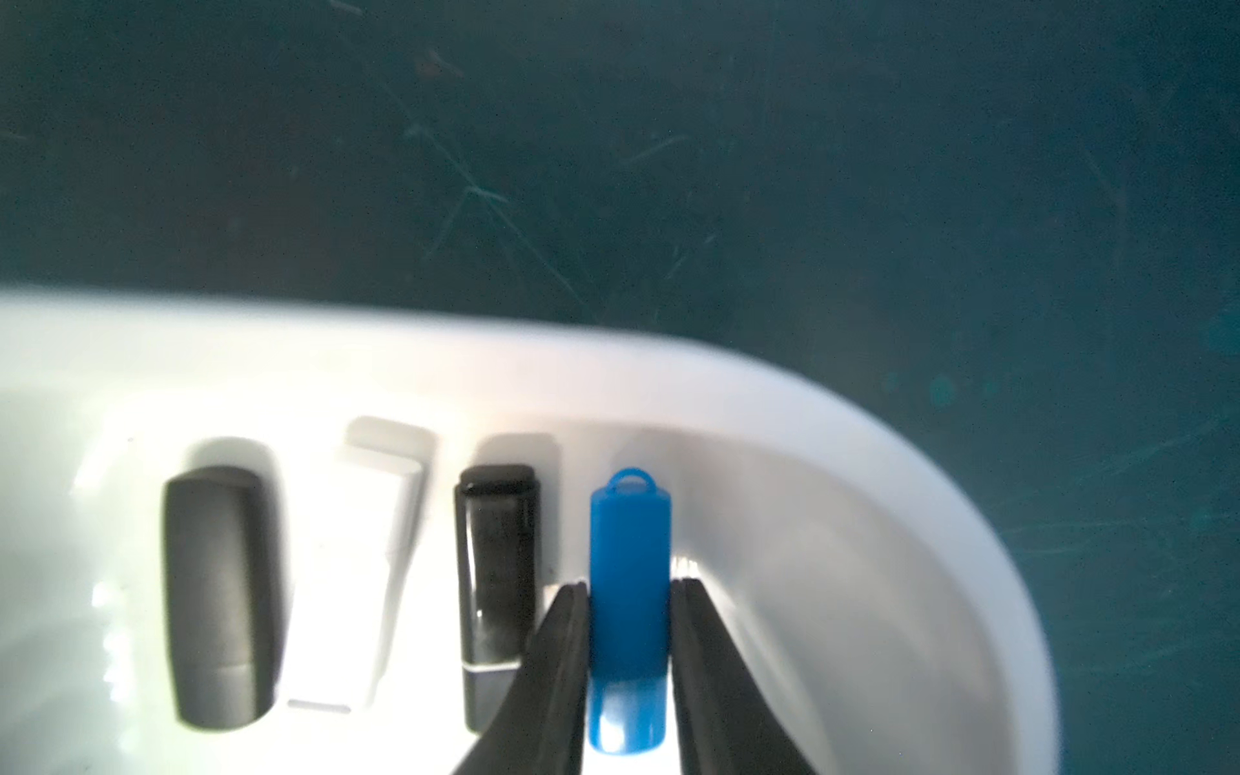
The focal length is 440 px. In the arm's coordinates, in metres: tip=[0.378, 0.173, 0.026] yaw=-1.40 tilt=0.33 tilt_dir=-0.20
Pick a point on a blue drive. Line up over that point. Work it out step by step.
Blue drive: pixel (630, 507)
Going straight down, the gripper lands at: (620, 620)
Gap right in the image ≈ 0.002 m
Gap up in the image ≈ 0.027 m
Image right, in the arm's axes = (cos(yaw), sin(yaw)) = (cos(-1.40), sin(-1.40)) = (0.170, -0.985)
Image up, in the arm's axes = (-sin(yaw), cos(yaw)) = (0.985, 0.170)
Move = gap right × image right + gap up × image up = 0.002 × (0.170, -0.985) + 0.027 × (0.985, 0.170) = (0.027, 0.003) m
New position = tip + move = (0.378, 0.173) + (0.027, 0.003) = (0.405, 0.176) m
Length of the move = √(0.027² + 0.003²) = 0.027 m
Lined up to begin with (within 0.02 m)? 0.027 ≥ 0.02, so no
